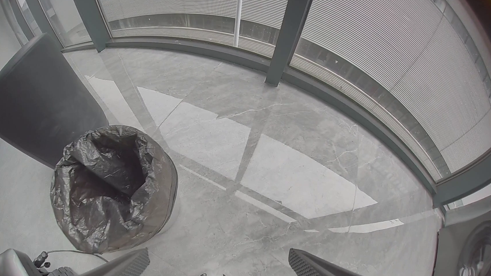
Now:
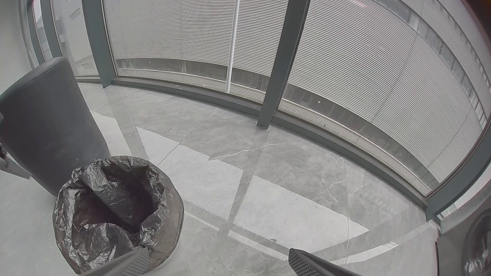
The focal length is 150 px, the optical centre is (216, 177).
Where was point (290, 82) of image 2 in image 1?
[304, 37]
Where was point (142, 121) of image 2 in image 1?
[140, 83]
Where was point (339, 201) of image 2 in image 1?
[348, 172]
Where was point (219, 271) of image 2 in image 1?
[218, 236]
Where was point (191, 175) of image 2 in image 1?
[192, 137]
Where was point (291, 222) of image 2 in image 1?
[295, 189]
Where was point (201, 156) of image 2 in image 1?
[203, 117]
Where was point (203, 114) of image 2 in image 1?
[205, 70]
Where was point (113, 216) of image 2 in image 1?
[110, 188]
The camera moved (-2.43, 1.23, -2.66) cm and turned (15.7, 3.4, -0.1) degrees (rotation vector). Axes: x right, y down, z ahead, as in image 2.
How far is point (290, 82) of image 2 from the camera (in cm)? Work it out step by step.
Same point in image 1: (304, 37)
Lens distortion: too large to triangulate
Depth ≈ 65.6 cm
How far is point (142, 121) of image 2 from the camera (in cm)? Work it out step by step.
Same point in image 1: (140, 83)
Lens distortion: too large to triangulate
Depth ≈ 76.3 cm
